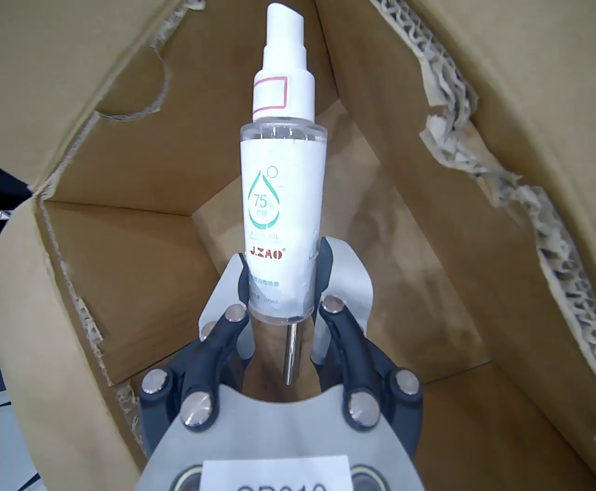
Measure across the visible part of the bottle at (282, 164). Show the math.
Physical size: about 3.8 cm
Endpoints: (241, 162), (324, 166)
Size in the image = sqrt((324 - 241)^2 + (166 - 162)^2) = 83 px
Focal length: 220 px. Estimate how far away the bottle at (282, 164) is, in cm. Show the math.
Distance from the camera = focal length * physical size / size in the image = 220 * 3.8 / 83 = 10.1 cm
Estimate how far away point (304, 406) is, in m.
0.064
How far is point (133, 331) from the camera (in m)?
0.173
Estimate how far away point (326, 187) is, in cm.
24.3
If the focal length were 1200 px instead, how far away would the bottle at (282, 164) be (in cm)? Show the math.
Distance from the camera = focal length * physical size / size in the image = 1200 * 3.8 / 83 = 54.9 cm
